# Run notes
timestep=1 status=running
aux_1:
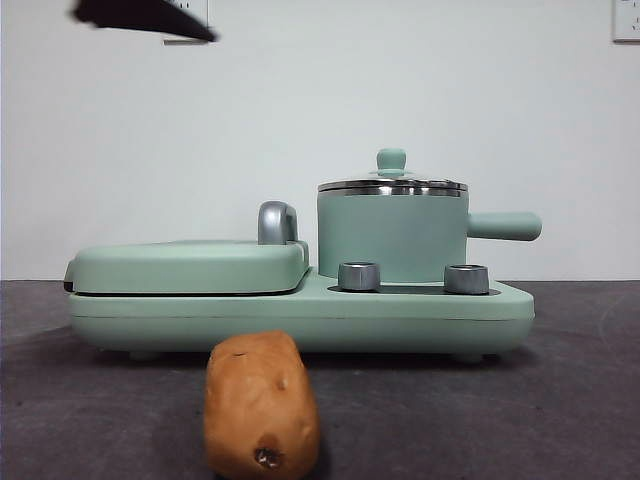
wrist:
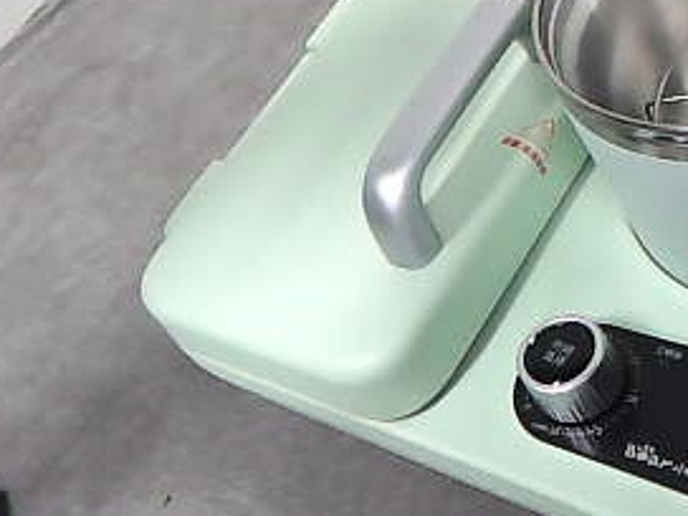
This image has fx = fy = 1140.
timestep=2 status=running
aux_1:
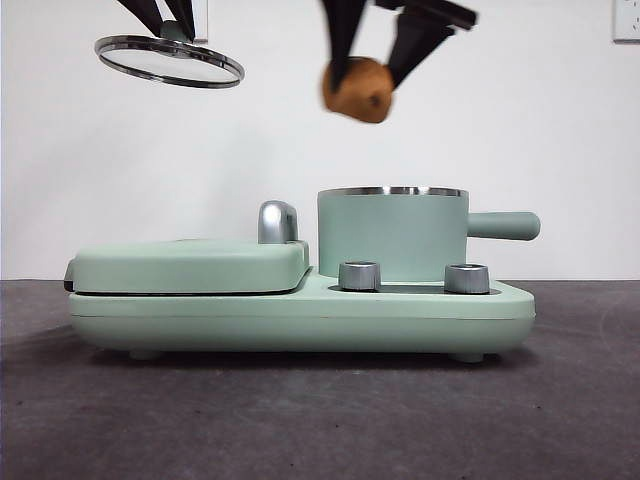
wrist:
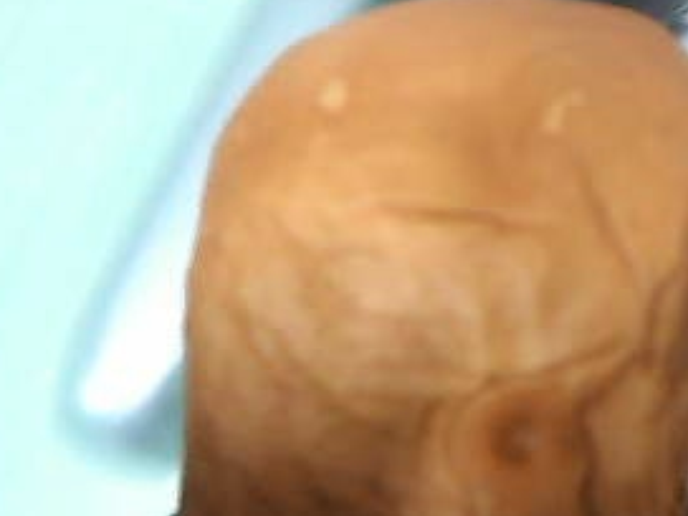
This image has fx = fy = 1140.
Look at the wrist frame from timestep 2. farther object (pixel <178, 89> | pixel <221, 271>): Pixel <178, 89>
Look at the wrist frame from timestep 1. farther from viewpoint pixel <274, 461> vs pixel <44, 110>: Pixel <44, 110>
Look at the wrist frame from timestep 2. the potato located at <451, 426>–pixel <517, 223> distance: 1.6 cm
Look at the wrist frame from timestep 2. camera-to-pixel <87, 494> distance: 26.7 cm
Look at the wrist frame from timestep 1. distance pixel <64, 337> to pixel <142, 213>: 9.2 cm
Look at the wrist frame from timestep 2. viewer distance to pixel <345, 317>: 8.4 cm
